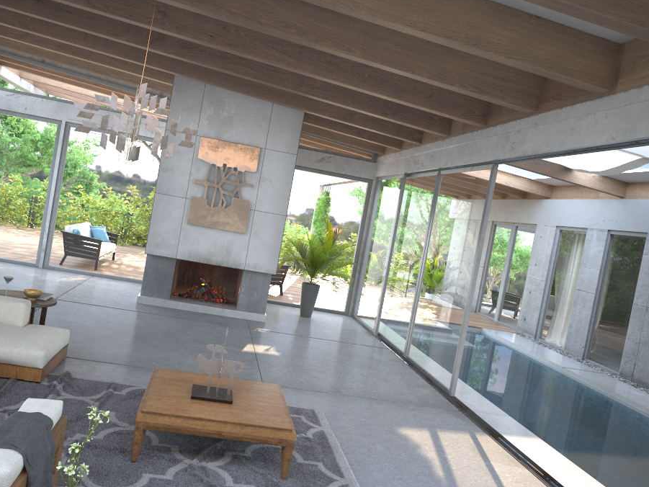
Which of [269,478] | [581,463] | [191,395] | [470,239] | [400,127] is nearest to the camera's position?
[269,478]

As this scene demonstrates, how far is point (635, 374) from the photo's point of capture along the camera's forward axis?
10582 mm

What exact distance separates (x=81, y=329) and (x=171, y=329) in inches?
48.6

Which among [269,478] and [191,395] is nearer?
[269,478]

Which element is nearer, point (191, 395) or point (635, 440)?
point (191, 395)

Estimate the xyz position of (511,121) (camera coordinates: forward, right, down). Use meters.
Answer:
(6.72, 1.95, -1.27)

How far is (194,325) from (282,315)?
7.87 ft

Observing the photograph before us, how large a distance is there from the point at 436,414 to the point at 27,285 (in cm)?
644

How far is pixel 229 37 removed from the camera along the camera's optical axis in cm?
682

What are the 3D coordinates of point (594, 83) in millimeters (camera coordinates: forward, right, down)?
(5011, 2092, -1242)

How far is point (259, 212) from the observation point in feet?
32.6

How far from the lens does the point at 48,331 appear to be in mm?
5809

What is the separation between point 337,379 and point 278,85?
3717 millimetres

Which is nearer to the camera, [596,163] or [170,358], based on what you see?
[170,358]

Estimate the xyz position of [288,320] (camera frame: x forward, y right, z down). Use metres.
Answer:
(10.66, -0.60, 1.28)

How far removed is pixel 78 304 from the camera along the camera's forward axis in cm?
881

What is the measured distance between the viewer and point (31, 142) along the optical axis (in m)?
11.3

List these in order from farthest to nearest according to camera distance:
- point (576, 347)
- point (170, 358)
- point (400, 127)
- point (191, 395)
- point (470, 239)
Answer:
point (576, 347) > point (400, 127) > point (470, 239) > point (170, 358) > point (191, 395)

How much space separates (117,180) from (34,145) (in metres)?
1.56

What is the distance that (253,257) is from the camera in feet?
32.7

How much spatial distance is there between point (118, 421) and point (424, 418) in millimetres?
3023

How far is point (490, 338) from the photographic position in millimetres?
13366

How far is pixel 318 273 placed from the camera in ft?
37.9
